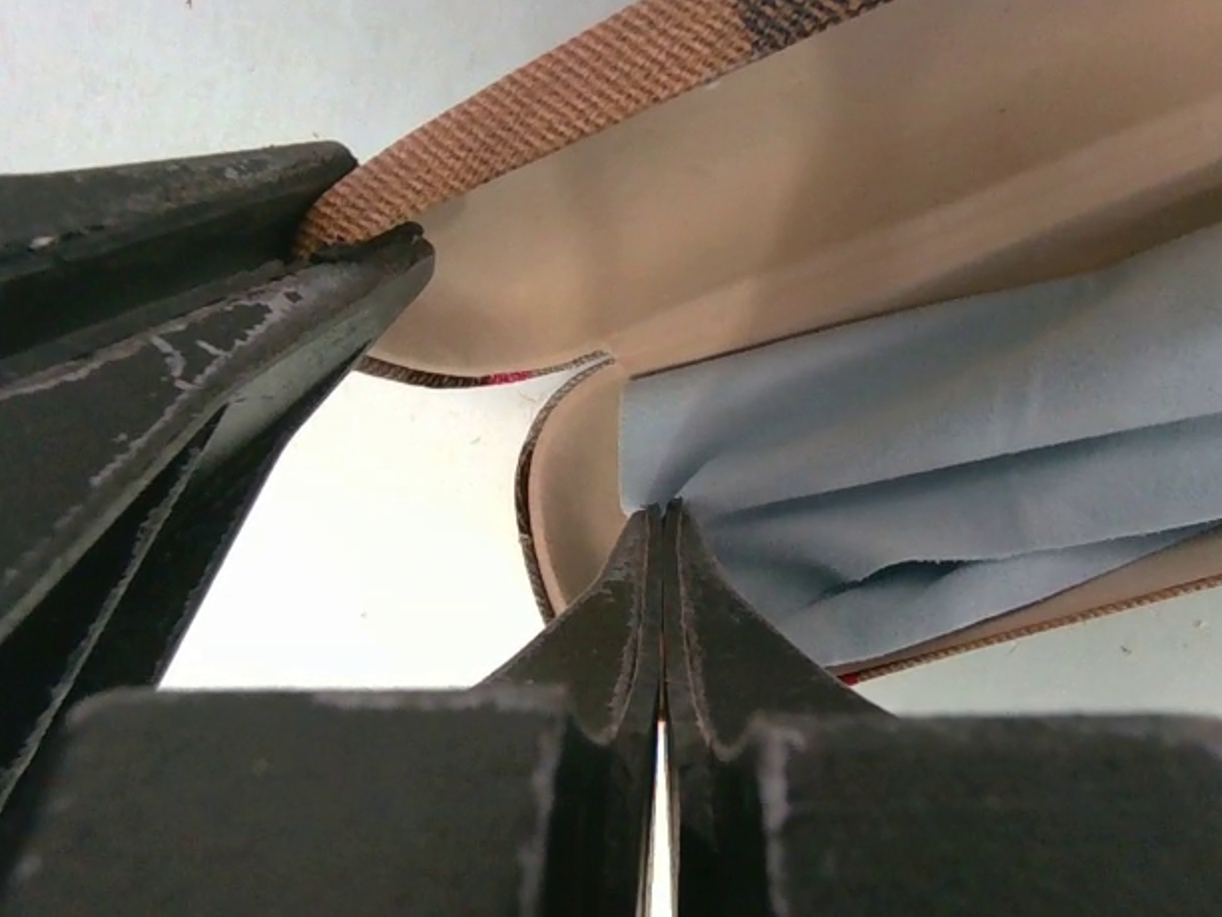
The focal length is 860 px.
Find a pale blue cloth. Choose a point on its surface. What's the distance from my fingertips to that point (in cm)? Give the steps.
Where the fingertips would meet: pixel (661, 536), depth ≈ 14.9 cm
Pale blue cloth: pixel (929, 459), depth ≈ 12.7 cm
Ahead = object depth − fingertip depth = 12.7 − 14.9 = -2.2 cm
Right of the fingertips ≈ 4.0 cm
Down from the fingertips ≈ -1.4 cm
Straight-line distance = √(ahead² + right² + down²) = √((-2.2)² + 4.0² + (-1.4)²) = 4.8 cm
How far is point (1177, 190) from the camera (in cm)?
12.2
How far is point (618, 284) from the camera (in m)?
0.130
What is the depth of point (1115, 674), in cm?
14.2
